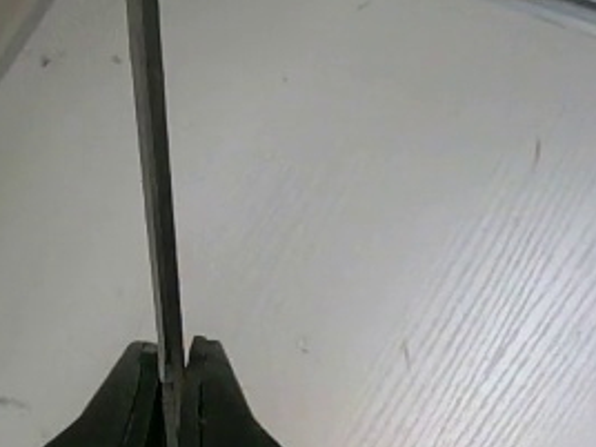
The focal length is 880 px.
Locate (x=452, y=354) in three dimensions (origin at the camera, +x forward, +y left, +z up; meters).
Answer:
(0.335, -0.057, -0.049)

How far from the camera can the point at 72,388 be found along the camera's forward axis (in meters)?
0.387

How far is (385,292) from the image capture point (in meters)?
0.352

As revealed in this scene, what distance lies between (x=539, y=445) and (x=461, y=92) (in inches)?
5.66

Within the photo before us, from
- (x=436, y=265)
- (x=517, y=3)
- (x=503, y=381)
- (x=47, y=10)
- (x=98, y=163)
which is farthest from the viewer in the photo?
(x=47, y=10)

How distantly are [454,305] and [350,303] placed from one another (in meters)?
0.041

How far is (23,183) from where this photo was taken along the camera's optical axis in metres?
0.437

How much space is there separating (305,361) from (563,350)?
97mm

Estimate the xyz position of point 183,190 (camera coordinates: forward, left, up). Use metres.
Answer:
(0.401, 0.053, 0.015)

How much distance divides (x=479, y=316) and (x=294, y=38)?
154 mm

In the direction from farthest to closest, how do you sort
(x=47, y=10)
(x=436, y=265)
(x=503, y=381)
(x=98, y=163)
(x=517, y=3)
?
(x=47, y=10), (x=98, y=163), (x=517, y=3), (x=436, y=265), (x=503, y=381)

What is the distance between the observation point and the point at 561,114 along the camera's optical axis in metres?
0.352

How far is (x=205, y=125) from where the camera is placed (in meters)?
0.409

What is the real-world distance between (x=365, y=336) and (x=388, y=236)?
4.2 cm

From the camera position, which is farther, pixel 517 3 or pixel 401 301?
pixel 517 3

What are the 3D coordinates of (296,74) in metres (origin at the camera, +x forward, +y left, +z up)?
(0.400, 0.001, 0.067)

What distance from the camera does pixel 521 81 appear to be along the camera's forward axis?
1.187 ft

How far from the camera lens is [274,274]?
0.371 meters

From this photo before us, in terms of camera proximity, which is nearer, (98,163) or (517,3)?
(517,3)

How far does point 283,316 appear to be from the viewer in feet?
1.193

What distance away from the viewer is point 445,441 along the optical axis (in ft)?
1.068

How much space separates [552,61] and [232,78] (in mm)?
141

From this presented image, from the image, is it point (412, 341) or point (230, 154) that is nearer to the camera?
point (412, 341)
